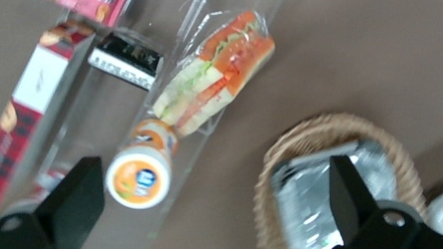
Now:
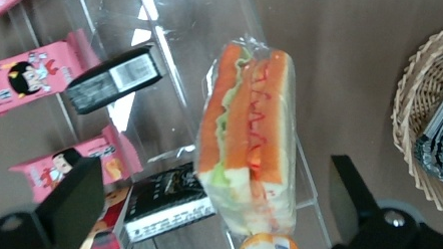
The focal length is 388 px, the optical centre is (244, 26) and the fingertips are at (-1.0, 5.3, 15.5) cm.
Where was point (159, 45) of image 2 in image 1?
out of view
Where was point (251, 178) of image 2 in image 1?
[217, 82]
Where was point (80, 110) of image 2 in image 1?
out of view
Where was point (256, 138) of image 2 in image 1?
[234, 67]
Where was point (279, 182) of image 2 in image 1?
[230, 95]
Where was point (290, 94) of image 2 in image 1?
[260, 65]
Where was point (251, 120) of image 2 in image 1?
[236, 58]
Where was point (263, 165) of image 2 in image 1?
[230, 81]
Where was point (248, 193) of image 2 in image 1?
[204, 88]
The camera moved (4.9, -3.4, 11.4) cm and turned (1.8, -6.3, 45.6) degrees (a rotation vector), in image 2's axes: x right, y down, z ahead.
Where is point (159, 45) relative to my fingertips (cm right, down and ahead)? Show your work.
Same point in image 1: out of view, so can't triangulate
Estimated depth ≈ 29.7 cm
Right of the camera = (x - centre x) · depth / focal length = (159 - 244) · 29.7 / 388 = -6.5 cm
Down from the camera = (y - centre y) · depth / focal length = (45 - 26) · 29.7 / 388 = 1.5 cm
Offset = (right, down, depth) - fingertips = (-6.5, 1.5, 29.7) - (-1.0, 5.3, 15.5) = (-5.5, -3.8, 14.2) cm
Between the fingers? no
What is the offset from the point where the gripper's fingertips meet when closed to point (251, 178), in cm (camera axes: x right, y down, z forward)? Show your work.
Same point in image 1: (217, 82)
Lens distortion: small
Without the rotation = (217, 82) rotated by (-1.8, 6.3, -45.6) degrees = (309, 80)
Shift in y = 80 - 178 = -98 px
Pixels from centre = 80 - 26 = 54 px
Depth = (focal length · move down - pixels from centre · move ahead) / shift = (388 · (-3.4) - 54 · 11.4) / (-98) = (-1319.2 - 615.6) / (-98) = -1934.8 / (-98) = 19.7 cm
Right of the camera = (x - centre x) · depth / focal length = (251 - 244) · 19.7 / 388 = 0.4 cm
Down from the camera = (y - centre y) · depth / focal length = (178 - 26) · 19.7 / 388 = 7.7 cm
Offset = (right, down, depth) - fingertips = (0.4, 7.7, 19.7) - (-1.0, 5.3, 15.5) = (1.4, 2.4, 4.2) cm
Between the fingers? no
